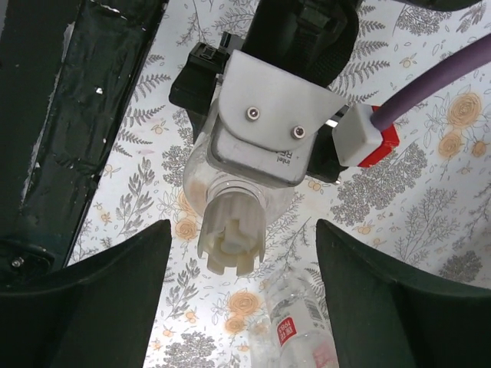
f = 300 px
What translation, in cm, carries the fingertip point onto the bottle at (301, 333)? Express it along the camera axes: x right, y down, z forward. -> 5.8, 13.1, 16.0
